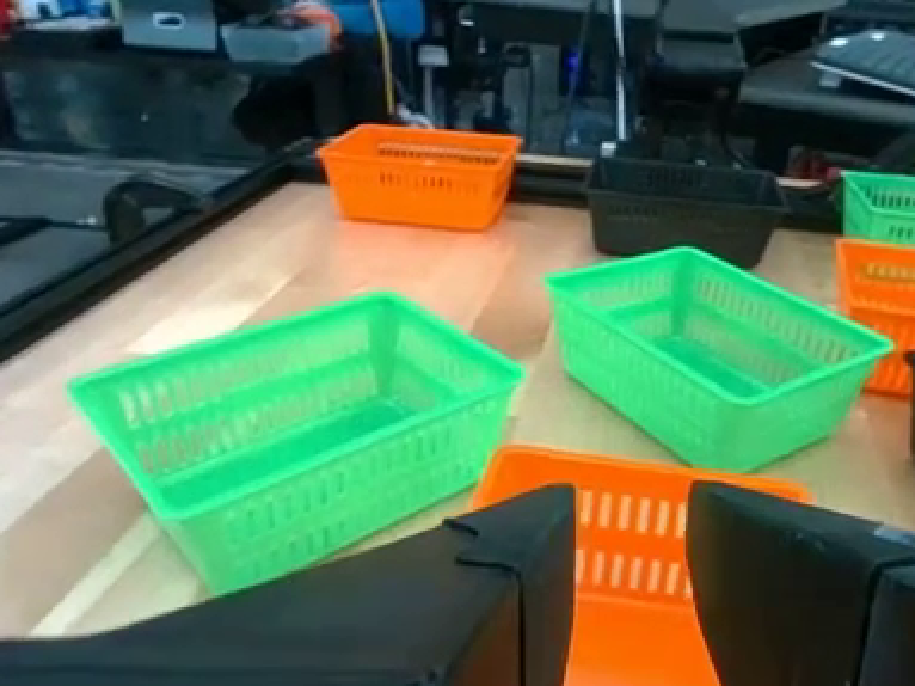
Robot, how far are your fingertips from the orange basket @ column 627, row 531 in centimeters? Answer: 19.2 cm
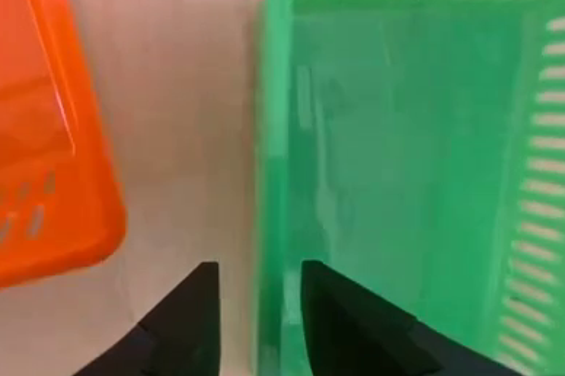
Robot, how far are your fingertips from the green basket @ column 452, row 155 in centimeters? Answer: 9.6 cm
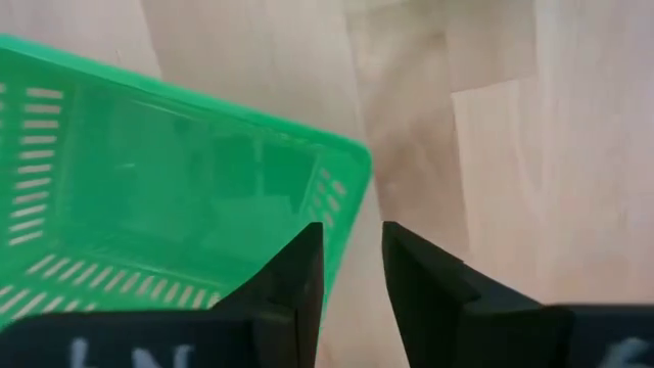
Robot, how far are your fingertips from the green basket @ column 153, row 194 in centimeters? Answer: 11.9 cm
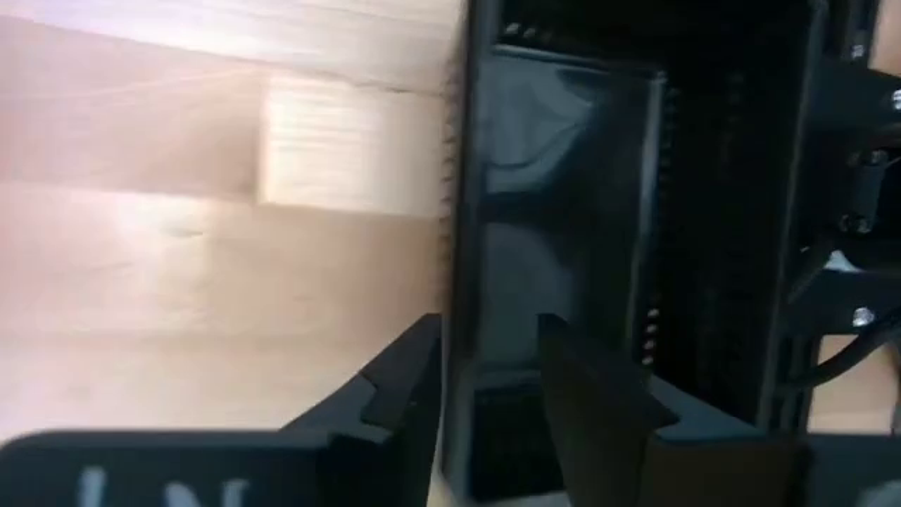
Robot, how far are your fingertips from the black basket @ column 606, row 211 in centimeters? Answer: 10.5 cm
